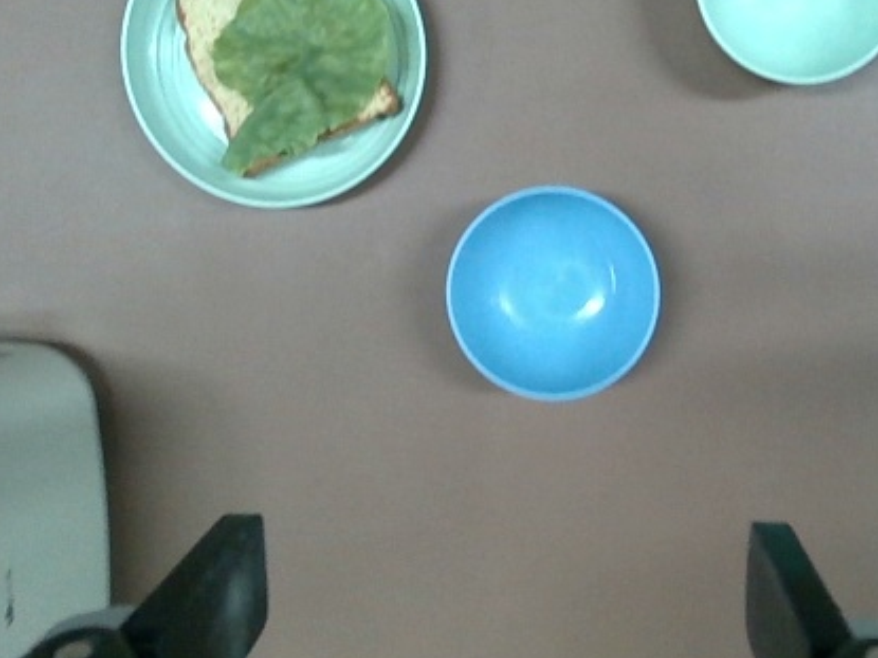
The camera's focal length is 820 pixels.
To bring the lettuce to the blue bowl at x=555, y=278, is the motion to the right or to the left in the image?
right
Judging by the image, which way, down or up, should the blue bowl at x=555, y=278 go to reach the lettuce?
up
